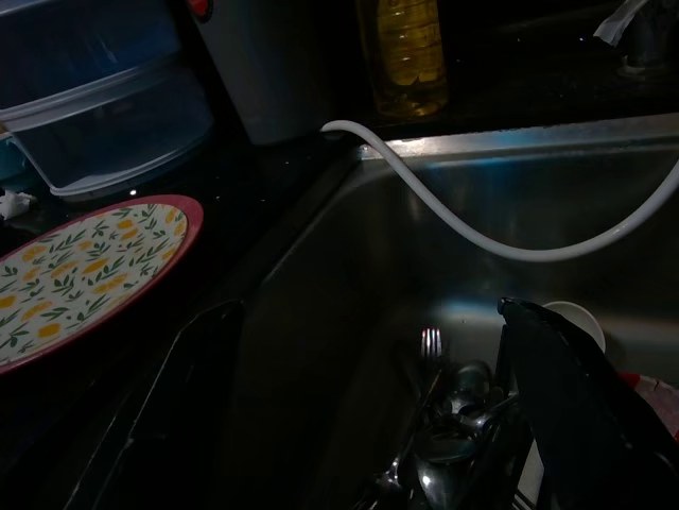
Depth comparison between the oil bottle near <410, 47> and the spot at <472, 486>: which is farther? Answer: oil bottle near <410, 47>
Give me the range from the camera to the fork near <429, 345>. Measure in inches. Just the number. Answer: 17.5
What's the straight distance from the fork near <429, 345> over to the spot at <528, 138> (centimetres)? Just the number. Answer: 22.1
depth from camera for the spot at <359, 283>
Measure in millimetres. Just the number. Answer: 415
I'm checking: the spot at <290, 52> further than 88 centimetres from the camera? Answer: Nope.
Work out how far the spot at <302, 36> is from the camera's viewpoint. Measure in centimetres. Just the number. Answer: 42.8
